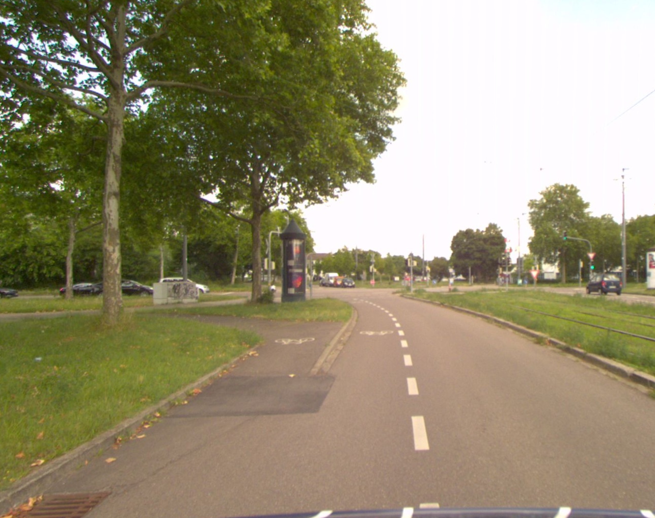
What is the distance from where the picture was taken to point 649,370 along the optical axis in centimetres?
599

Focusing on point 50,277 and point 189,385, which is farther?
point 50,277

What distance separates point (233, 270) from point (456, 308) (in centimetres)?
5434

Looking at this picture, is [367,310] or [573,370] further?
[367,310]

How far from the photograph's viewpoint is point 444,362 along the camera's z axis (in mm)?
8642

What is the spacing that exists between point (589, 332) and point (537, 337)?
291 centimetres

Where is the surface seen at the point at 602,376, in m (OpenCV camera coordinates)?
(4.25, 1.80, 6.43)

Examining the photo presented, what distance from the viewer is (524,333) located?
434 inches

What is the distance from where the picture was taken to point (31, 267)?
5569cm

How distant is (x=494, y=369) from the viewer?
769cm

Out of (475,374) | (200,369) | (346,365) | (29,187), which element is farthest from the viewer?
(29,187)

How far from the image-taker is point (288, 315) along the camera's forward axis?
17.6 metres

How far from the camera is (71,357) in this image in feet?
28.8

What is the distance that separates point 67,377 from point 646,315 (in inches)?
694

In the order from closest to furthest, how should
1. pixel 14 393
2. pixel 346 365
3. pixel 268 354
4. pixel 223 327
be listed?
pixel 14 393
pixel 346 365
pixel 268 354
pixel 223 327

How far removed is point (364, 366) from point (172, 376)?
10.5ft

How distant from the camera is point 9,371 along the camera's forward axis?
800 centimetres

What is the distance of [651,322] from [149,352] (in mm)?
14818

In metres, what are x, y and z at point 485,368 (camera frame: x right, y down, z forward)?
(2.84, 1.96, 7.81)

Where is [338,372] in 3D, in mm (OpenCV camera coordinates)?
(265, 2007, 8198)

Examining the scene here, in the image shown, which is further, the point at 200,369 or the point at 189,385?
the point at 200,369

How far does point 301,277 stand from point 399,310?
32.2 ft

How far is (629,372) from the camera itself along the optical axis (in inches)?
253
